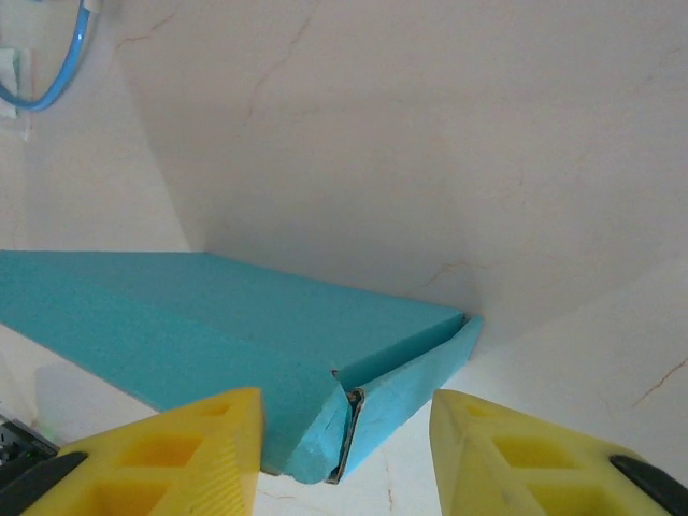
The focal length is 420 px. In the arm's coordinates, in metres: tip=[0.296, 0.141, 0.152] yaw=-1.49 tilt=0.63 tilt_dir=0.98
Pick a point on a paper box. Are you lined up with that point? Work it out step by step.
Paper box: pixel (180, 328)
Where the gripper would land, going straight down: (406, 363)
Error right in the image ≈ -0.066 m
Error up in the image ≈ 0.007 m
Image right, in the arm's axes = (cos(yaw), sin(yaw)) = (cos(-1.49), sin(-1.49)) = (0.081, -0.997)
Image up, in the arm's axes = (-sin(yaw), cos(yaw)) = (0.997, 0.081)
Move = error right * image right + error up * image up = -0.066 * (0.081, -0.997) + 0.007 * (0.997, 0.081) = (0.002, 0.066) m
New position = tip + move = (0.296, 0.141) + (0.002, 0.066) = (0.298, 0.207) m
Distance to move = sqrt(0.002^2 + 0.066^2) = 0.066 m
Lined up (within 0.02 m)? 0.066 >= 0.02, so no
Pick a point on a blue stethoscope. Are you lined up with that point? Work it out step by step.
Blue stethoscope: pixel (68, 69)
Where the gripper would land, going straight down: (406, 363)
Error right in the image ≈ -0.357 m
Error up in the image ≈ 0.174 m
Image right, in the arm's axes = (cos(yaw), sin(yaw)) = (cos(-1.49), sin(-1.49)) = (0.081, -0.997)
Image up, in the arm's axes = (-sin(yaw), cos(yaw)) = (0.997, 0.081)
Move = error right * image right + error up * image up = -0.357 * (0.081, -0.997) + 0.174 * (0.997, 0.081) = (0.145, 0.370) m
New position = tip + move = (0.296, 0.141) + (0.145, 0.370) = (0.441, 0.511) m
Distance to move = sqrt(0.145^2 + 0.370^2) = 0.397 m
Lined up (within 0.02 m)? 0.397 >= 0.02, so no
